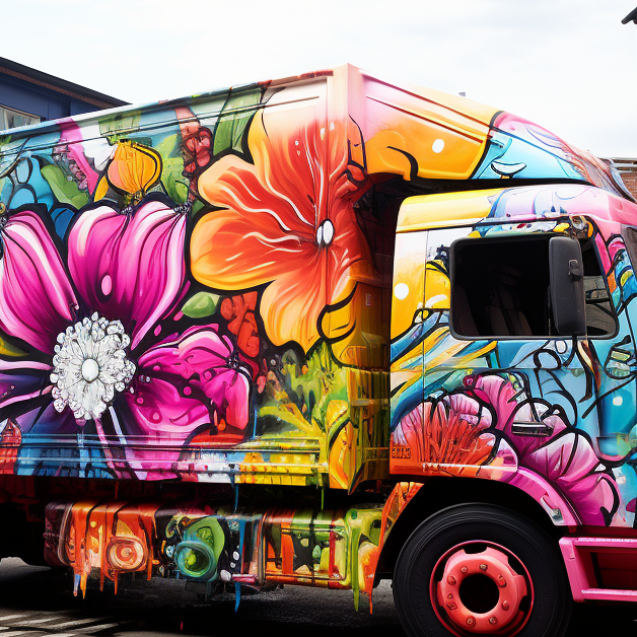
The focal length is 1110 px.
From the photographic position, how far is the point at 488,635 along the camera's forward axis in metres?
6.30

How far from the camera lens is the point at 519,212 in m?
6.53

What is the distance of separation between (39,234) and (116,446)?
5.60 ft

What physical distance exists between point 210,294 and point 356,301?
104 cm

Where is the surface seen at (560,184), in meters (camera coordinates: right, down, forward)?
(1.43, -0.79, 6.66)

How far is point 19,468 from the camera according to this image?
796cm

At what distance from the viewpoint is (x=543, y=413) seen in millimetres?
6236

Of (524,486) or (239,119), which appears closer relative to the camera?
(524,486)

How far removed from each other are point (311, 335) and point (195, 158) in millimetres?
1552

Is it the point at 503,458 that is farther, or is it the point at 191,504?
the point at 191,504

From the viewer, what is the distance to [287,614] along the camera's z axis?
8591 millimetres

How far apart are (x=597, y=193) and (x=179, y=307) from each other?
9.07 feet

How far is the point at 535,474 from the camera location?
20.4 ft

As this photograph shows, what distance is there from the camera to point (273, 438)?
22.7 feet

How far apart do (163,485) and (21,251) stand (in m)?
2.04

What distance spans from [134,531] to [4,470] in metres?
1.21

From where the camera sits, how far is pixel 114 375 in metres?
7.60

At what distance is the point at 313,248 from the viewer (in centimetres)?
689

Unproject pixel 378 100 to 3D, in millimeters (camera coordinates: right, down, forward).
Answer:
(375, -1360, 6988)

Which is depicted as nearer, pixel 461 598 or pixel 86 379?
pixel 461 598

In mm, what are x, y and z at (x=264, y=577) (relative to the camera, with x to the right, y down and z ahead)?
(-339, 1617, 6908)
